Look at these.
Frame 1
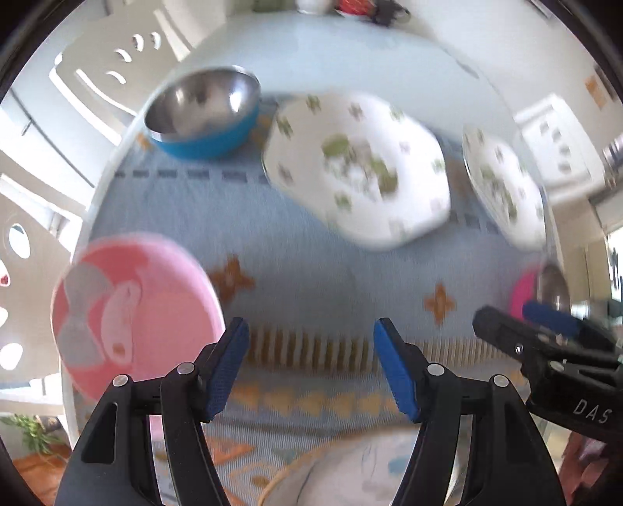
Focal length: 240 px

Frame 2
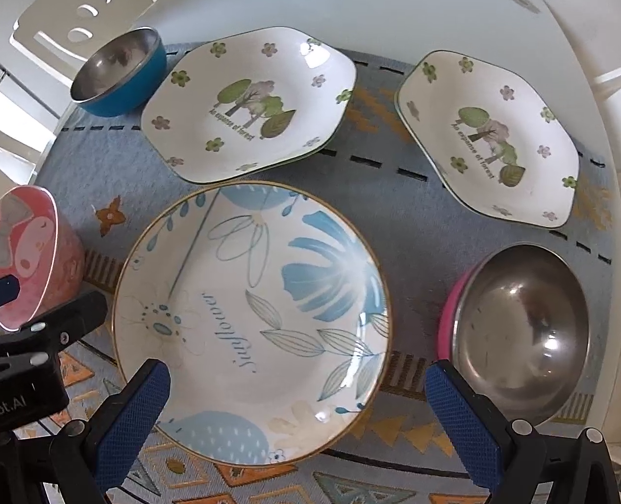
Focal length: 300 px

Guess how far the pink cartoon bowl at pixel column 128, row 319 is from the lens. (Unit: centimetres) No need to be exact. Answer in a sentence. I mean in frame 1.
The camera's distance to the pink cartoon bowl at pixel column 128, row 319 comes out to 17 cm.

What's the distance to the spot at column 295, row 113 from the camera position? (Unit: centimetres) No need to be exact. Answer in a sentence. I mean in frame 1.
By my estimate, the spot at column 295, row 113 is 24 cm from the camera.

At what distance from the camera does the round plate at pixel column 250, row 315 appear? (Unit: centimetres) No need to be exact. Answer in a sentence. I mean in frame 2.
Looking through the camera, the round plate at pixel column 250, row 315 is about 21 cm away.

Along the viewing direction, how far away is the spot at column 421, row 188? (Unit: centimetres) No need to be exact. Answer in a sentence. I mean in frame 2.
The range from the camera to the spot at column 421, row 188 is 24 cm.

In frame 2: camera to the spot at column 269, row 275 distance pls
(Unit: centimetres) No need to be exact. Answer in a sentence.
Seen from the camera, the spot at column 269, row 275 lies at a depth of 21 cm.

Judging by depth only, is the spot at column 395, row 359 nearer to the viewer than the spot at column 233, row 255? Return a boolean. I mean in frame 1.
True

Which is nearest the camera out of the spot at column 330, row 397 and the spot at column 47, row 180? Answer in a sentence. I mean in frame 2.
Depth-wise, of the spot at column 330, row 397 and the spot at column 47, row 180, the nearer is the spot at column 330, row 397.

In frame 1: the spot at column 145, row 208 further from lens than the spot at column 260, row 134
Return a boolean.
False

